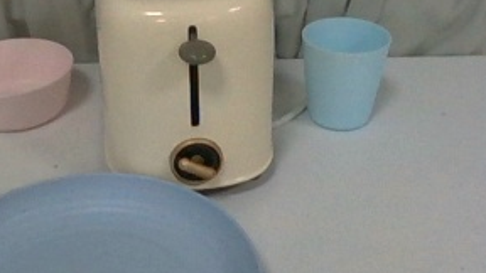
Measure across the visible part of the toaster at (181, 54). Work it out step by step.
Physical span ≈ 12.6 cm
Edge pixels: (100, 54), (272, 54)
Span in pixels = 272 - 100 = 172 px
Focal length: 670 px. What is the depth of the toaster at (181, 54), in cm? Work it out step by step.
Depth = focal length · physical span / span in pixels = 670 · 12.6 / 172 = 49.1 cm
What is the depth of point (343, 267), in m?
0.462
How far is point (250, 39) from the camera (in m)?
0.474
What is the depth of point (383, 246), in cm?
47.8
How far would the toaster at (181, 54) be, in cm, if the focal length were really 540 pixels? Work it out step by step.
Depth = focal length · physical span / span in pixels = 540 · 12.6 / 172 = 39.6 cm
